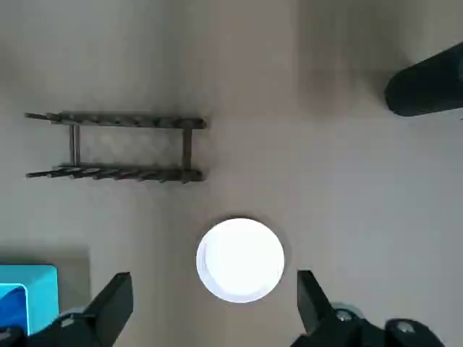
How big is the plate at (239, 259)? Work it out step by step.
Actual size ≈ 18.7 cm
Opposite edges: (209, 291), (270, 230)
Apparent size = √((270 - 209)² + (291 - 230)²) = 86 px
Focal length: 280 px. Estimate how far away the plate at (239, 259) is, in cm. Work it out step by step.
Depth = focal length × actual size / apparent size = 280 × 18.7 / 86 = 60.9 cm
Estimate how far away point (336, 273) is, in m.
0.60
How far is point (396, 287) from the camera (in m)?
0.60
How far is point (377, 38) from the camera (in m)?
0.55
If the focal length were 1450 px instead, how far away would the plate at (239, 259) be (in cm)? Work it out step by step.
Depth = focal length × actual size / apparent size = 1450 × 18.7 / 86 = 315.3 cm
